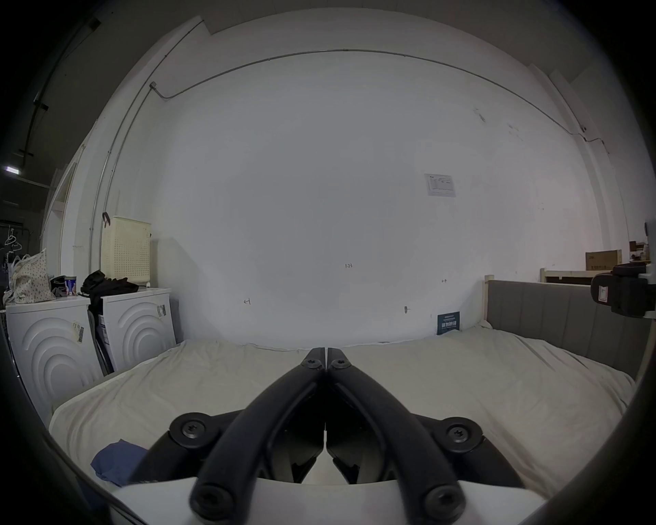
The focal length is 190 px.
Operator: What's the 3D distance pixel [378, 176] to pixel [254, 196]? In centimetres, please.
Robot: 81.4 centimetres.
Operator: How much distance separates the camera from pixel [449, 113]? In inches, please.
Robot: 44.2 inches.
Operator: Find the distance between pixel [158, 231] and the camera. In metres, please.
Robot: 1.221 metres.
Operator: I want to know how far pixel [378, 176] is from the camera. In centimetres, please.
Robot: 114.3 centimetres.
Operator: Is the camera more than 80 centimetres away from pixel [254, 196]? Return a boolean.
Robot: True
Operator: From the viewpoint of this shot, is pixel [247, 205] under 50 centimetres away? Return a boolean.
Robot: False
